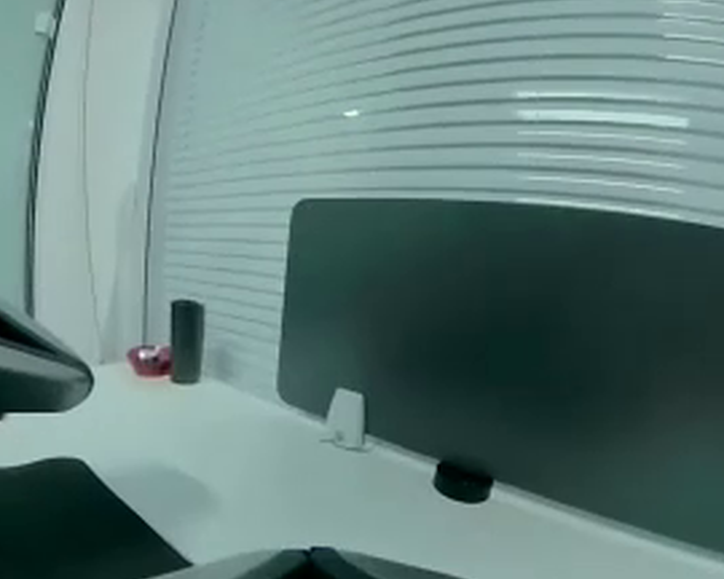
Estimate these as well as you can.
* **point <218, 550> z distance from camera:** 0.213 metres.
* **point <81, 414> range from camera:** 0.371 metres.
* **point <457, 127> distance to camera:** 0.392 metres.
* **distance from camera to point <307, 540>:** 0.241 metres.
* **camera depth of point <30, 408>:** 0.154 metres.
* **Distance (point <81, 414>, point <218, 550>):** 0.273 metres.
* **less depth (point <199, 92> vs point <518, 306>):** Point <518, 306>.
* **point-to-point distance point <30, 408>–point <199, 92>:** 0.600 metres.
